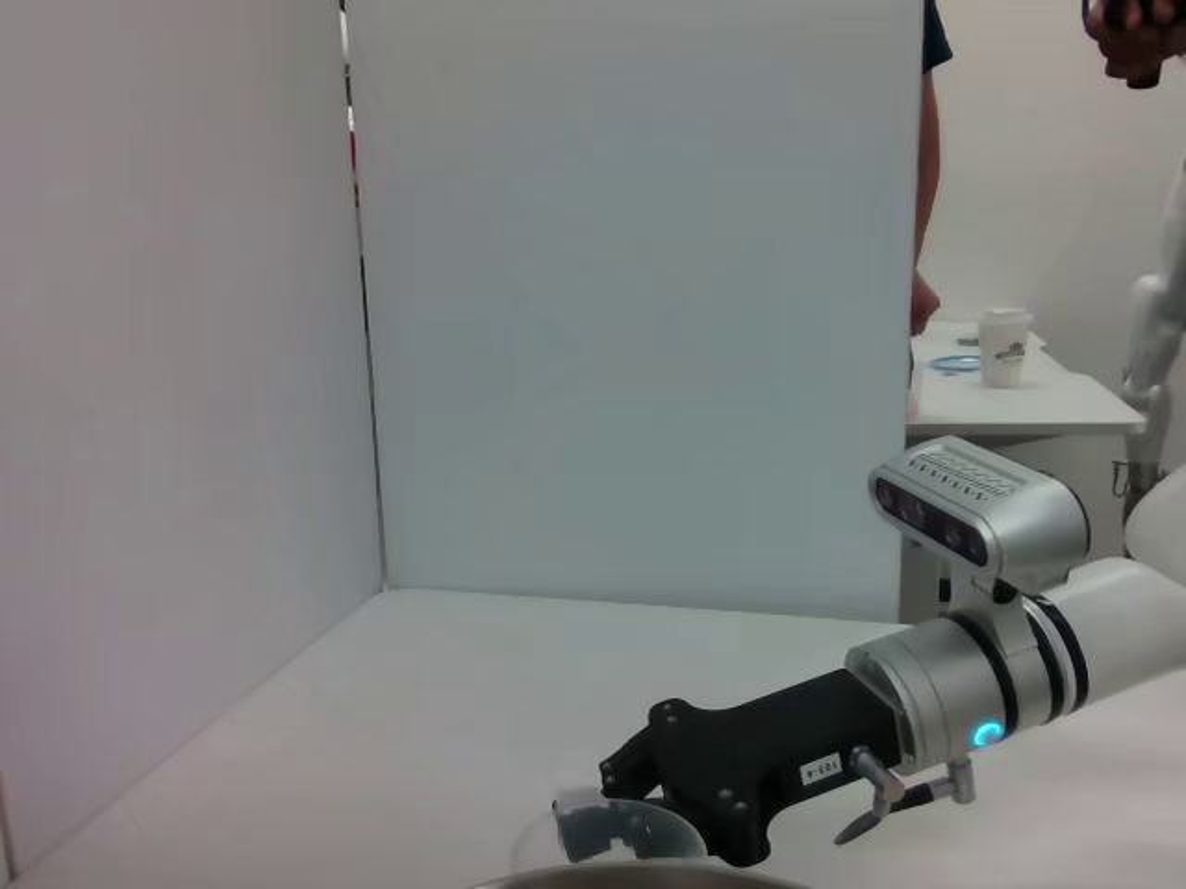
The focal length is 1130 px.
How long is the paper cup near (x=1001, y=345), measured along its longest visible side?
Answer: 13 centimetres.
